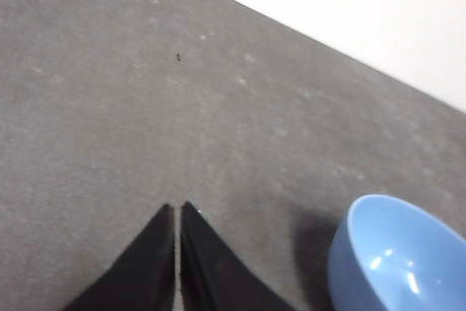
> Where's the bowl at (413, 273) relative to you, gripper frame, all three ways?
165 millimetres right, 154 millimetres down, 160 millimetres forward
